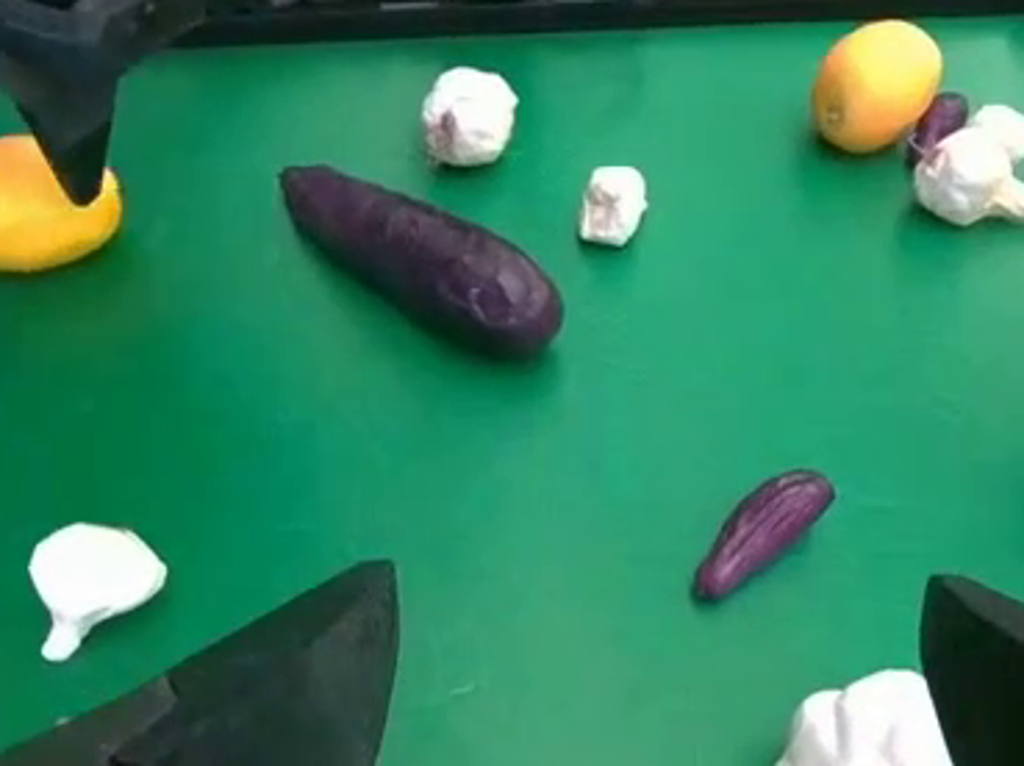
If the orange-yellow fruit at x=6, y=220 were exchanged with the yellow fruit at x=875, y=87, would the orange-yellow fruit at x=6, y=220 have to travel rightward in the camera's view? Format: JSON
=> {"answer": "yes"}
If a flashlight at the orange-yellow fruit at x=6, y=220 were aimed straight at the yellow fruit at x=875, y=87, which way across the photo would its beam point, right or left? Format: JSON
=> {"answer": "right"}
